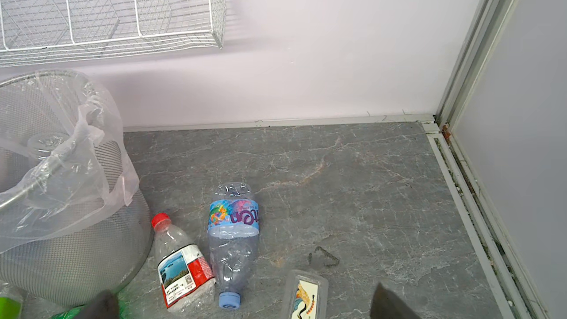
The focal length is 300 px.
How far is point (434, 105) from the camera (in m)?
0.648
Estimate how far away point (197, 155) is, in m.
0.690
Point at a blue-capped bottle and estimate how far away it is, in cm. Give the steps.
Location: (235, 212)
Opposite edges: (209, 245), (258, 245)
Span in the image = 258 - 209 = 49 px
Actual span ≈ 8.2 cm
Distance = focal length · actual span / span in the image = 300 · 8.2 / 49 = 50.2 cm
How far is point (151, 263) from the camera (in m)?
0.531
